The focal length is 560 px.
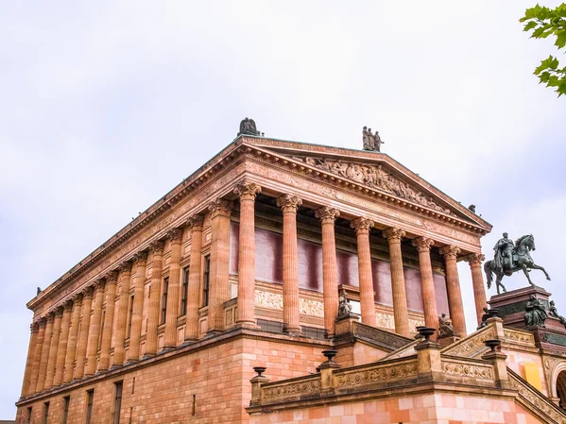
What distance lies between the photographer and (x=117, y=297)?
42511 millimetres

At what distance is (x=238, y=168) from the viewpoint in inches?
1177

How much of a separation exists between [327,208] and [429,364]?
17.3 metres

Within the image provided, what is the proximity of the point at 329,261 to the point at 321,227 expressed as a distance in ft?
9.67

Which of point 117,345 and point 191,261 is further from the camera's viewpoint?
point 117,345

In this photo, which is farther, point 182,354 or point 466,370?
point 182,354

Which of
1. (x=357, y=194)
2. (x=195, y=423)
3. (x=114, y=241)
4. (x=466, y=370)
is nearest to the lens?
(x=466, y=370)

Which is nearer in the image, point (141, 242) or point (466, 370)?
point (466, 370)

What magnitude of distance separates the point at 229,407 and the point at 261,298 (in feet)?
23.1

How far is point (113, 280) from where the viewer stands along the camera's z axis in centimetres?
4304

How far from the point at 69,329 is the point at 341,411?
3863 centimetres

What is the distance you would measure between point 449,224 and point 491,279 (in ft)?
33.4

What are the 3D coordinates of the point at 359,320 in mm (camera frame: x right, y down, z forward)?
(4185, 5940, 30824)

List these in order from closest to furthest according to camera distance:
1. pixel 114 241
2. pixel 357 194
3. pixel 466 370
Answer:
pixel 466 370
pixel 357 194
pixel 114 241

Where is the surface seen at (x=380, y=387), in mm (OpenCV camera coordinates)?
(2894, 5225, 16763)

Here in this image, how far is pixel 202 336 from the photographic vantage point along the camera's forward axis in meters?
30.4

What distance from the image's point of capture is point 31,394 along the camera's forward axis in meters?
54.2

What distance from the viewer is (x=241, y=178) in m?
29.4

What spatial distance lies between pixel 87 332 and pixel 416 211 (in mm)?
27870

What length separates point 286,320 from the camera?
28.3 meters

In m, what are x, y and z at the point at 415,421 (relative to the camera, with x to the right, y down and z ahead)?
(3.65, 5.78, 15.54)

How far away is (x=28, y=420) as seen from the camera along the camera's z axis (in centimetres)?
5252

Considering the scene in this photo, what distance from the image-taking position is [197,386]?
91.8 feet
